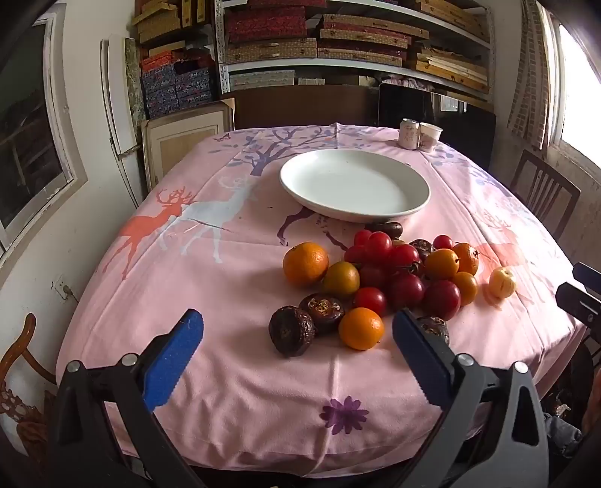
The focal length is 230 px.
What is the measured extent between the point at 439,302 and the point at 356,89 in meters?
1.386

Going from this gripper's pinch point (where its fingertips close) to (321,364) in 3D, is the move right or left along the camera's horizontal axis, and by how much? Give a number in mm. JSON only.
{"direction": "right", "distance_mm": 20}

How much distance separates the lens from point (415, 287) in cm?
19.4

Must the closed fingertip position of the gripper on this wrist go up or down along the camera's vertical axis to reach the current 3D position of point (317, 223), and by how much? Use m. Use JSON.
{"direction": "up", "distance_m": 0.068}

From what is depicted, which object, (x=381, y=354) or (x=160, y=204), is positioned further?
(x=160, y=204)

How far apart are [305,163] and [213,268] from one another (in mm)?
281

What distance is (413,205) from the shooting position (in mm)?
331

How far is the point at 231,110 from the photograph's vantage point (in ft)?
3.784

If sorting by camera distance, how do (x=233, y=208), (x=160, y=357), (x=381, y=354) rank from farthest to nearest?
(x=233, y=208) → (x=381, y=354) → (x=160, y=357)

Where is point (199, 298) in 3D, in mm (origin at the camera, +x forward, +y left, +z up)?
(225, 103, -54)

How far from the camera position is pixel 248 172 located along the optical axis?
466mm

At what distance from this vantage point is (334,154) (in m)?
0.462

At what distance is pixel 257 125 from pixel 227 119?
18.7 centimetres

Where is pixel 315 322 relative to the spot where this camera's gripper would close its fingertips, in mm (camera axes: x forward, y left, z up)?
(58, -16, -29)

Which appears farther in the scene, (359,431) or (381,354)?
(381,354)

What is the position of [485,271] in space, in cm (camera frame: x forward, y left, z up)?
(23.5, -25.6, -3.3)

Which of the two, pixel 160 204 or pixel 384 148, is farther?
pixel 384 148

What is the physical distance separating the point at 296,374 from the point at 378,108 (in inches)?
58.40

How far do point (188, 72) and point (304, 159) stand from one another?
4.462 feet

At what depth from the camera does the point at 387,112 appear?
1.127 metres

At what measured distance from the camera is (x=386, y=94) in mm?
1059

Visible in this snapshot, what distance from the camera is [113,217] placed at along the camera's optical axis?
41.93 inches

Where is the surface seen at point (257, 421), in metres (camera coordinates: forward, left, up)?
(0.132, 0.029, -0.127)

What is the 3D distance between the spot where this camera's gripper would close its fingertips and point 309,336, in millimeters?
54

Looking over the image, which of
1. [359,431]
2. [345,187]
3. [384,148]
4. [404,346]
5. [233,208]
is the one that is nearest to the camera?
[404,346]

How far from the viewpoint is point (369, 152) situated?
455 millimetres

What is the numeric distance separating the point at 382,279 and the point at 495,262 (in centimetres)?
21.0
